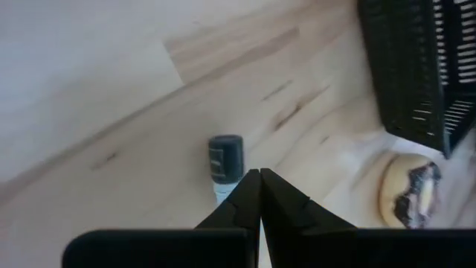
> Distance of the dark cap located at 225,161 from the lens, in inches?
5.1 in
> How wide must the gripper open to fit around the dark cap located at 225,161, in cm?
1.8 cm
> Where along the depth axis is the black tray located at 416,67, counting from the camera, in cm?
18.1 cm
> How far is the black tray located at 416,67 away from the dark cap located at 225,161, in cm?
16.5 cm
